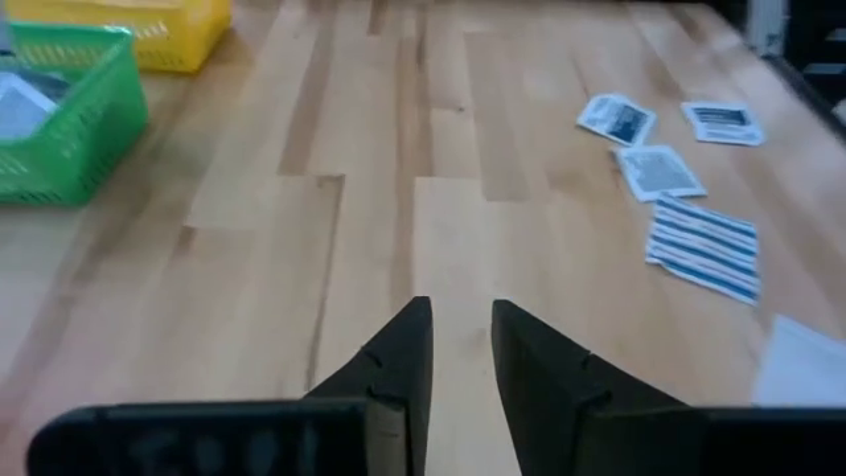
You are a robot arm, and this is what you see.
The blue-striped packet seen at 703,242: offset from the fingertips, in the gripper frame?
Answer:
right 152 millimetres / down 30 millimetres / forward 138 millimetres
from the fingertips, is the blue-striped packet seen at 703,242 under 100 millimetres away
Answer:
no
